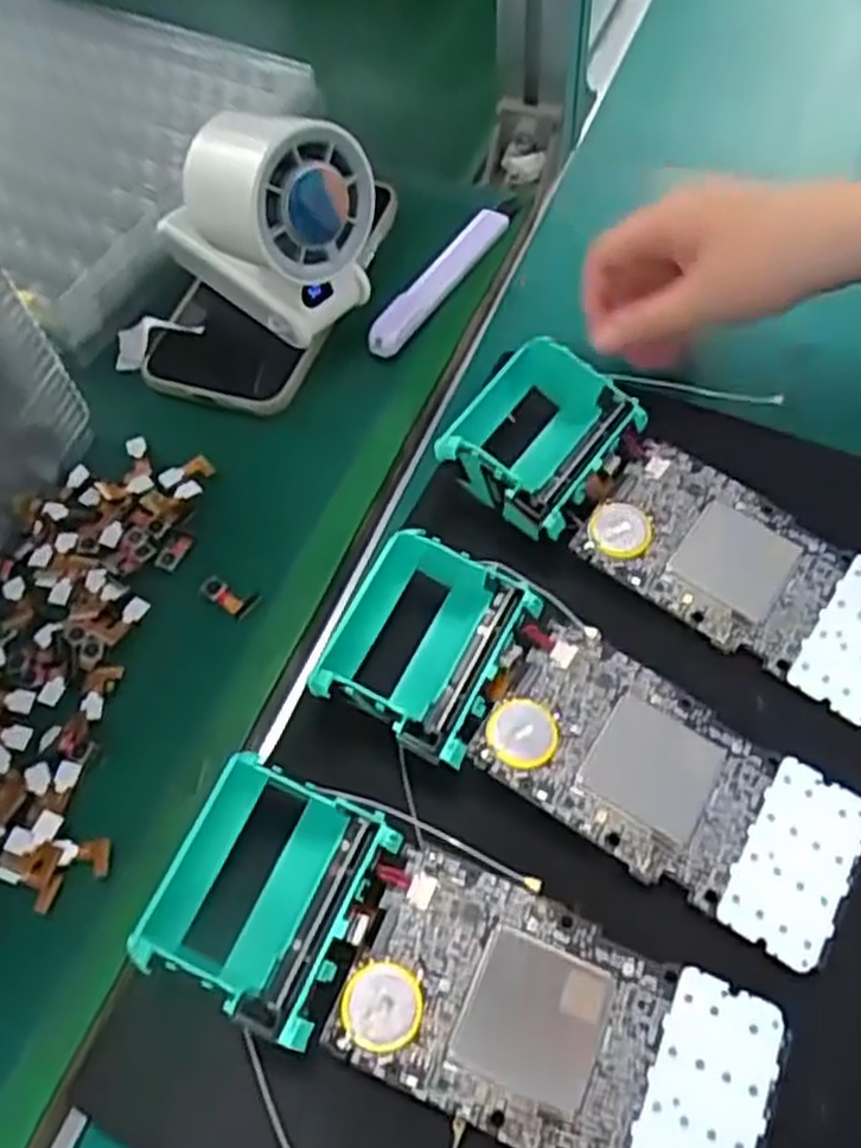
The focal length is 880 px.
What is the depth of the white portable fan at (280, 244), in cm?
39.1
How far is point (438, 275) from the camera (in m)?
0.428
